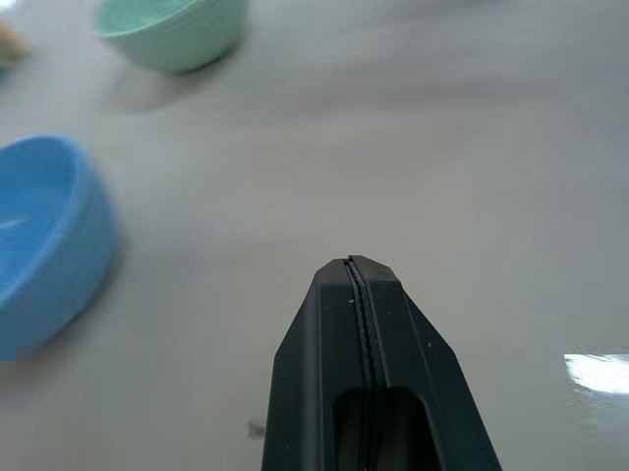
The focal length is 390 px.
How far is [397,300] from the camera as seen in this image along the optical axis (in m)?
0.071

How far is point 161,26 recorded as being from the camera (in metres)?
0.296

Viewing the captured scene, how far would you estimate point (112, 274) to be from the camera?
0.230m

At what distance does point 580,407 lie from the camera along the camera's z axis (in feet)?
0.410

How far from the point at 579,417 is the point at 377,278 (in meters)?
0.100

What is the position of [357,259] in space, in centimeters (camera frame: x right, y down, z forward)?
(1.0, 0.5, 9.1)

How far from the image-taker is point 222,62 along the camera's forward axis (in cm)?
32.7

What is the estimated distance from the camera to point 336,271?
0.083 meters

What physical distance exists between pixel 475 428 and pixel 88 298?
22.4 cm

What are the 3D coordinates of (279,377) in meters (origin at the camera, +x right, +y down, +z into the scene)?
(-0.006, 0.023, 0.063)

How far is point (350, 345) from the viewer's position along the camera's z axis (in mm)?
63

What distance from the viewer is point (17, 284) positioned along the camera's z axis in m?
0.175

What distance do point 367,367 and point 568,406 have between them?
0.106 m

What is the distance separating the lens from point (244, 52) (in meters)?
0.324

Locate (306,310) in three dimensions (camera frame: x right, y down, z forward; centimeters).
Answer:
(-0.2, 1.3, 7.2)
